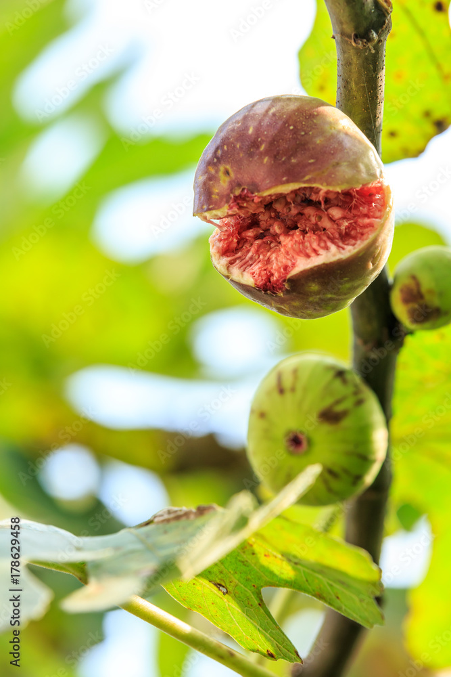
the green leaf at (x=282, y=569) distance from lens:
25.1 cm
